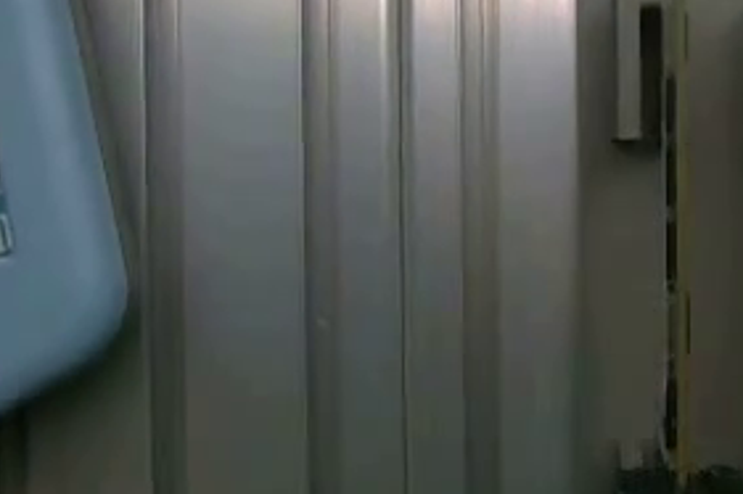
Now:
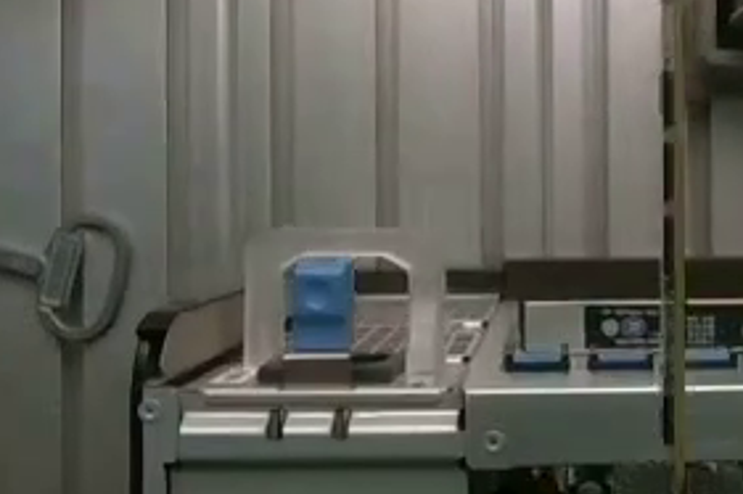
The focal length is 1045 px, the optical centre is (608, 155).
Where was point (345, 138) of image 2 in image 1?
out of view
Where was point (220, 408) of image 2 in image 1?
out of view
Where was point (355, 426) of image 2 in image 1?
out of view
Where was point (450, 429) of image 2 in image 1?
out of view
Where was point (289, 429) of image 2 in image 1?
out of view
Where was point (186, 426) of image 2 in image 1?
out of view
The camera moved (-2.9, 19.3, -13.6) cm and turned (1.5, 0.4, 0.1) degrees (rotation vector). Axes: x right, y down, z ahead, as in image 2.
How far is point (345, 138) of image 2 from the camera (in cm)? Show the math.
Same point in image 1: out of view, so can't triangulate
Estimated depth ~ 39.2 cm
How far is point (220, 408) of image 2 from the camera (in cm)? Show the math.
Same point in image 1: out of view, so can't triangulate
Estimated depth ~ 22.9 cm
